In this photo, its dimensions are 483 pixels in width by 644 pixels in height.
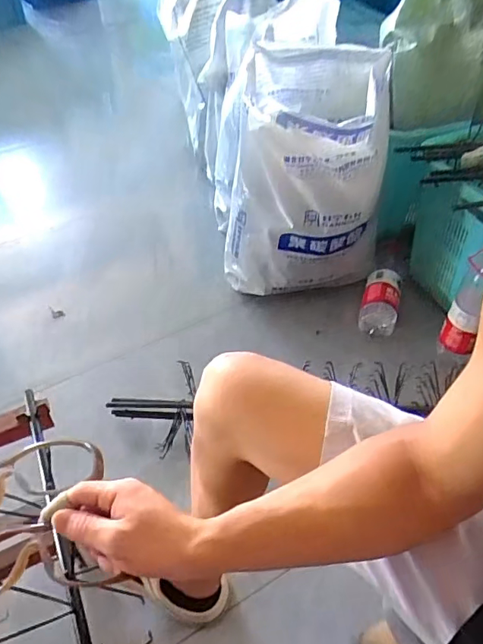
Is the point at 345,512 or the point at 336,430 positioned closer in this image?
the point at 345,512

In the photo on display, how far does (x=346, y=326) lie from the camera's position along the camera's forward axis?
1261 millimetres

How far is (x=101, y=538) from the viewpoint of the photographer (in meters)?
0.382

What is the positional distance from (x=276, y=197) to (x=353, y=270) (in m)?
0.326

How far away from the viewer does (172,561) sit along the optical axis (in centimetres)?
38.7

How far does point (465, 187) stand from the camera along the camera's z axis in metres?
1.026

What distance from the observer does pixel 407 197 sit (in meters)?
1.337

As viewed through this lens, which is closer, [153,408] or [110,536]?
[110,536]

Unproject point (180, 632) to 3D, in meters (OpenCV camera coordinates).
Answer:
(-0.093, 0.473, 0.771)

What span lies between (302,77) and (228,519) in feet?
3.596

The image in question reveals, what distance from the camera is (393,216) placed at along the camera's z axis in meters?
1.363

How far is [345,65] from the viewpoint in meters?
1.139

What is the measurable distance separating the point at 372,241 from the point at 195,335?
1.600ft

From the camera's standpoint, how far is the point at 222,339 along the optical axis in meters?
1.223

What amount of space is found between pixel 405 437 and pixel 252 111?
77.7 centimetres

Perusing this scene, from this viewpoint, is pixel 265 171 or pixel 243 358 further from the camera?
pixel 265 171

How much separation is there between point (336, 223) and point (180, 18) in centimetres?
159.8

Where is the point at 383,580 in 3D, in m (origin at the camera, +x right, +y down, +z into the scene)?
(0.139, 0.252, 0.494)

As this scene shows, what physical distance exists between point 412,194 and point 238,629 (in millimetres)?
1076

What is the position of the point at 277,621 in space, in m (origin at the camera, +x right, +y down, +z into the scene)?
(0.056, 0.465, 0.787)

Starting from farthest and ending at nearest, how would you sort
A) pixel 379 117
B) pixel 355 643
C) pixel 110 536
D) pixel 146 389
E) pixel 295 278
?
pixel 295 278
pixel 146 389
pixel 379 117
pixel 355 643
pixel 110 536

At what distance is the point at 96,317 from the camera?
53.30 inches

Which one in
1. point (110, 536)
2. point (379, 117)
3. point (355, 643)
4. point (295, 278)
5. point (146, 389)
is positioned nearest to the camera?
point (110, 536)
